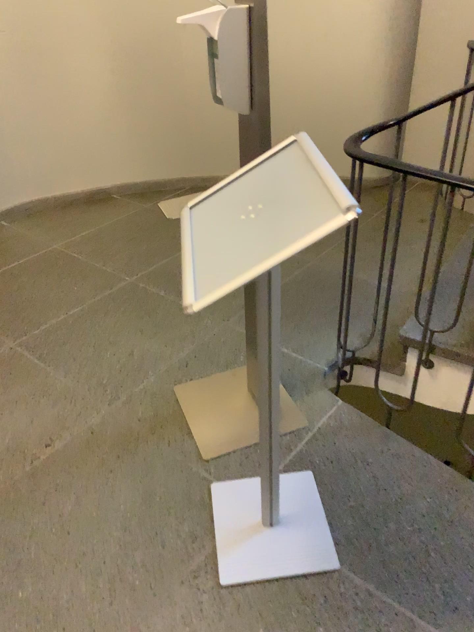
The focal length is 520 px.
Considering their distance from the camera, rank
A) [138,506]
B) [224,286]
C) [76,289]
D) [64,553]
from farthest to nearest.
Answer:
[76,289], [138,506], [64,553], [224,286]

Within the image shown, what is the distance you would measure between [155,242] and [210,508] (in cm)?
187

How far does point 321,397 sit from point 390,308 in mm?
420

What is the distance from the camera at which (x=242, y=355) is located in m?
2.21

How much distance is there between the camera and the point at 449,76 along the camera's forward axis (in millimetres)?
3273

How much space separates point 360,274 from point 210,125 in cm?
194

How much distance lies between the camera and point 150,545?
1.50m

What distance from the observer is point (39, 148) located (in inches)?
136

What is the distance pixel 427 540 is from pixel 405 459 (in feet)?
0.94

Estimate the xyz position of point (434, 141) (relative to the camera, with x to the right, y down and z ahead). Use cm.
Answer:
(112, -95, 295)

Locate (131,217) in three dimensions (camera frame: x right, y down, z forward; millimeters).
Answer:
(-693, -606, 3455)

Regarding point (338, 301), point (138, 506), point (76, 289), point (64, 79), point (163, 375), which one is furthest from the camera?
point (64, 79)

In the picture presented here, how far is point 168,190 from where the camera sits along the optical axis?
3791 millimetres

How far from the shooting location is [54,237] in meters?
3.24

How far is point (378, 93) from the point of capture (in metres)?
3.37

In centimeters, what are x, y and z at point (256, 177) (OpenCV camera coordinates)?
(4, -28, 111)

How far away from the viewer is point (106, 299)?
262cm

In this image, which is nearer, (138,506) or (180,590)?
(180,590)

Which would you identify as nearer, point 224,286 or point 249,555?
point 224,286

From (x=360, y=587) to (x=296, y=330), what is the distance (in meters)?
1.13

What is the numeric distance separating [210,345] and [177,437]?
529 millimetres

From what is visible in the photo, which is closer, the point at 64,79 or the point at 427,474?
the point at 427,474

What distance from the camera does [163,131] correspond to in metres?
3.62
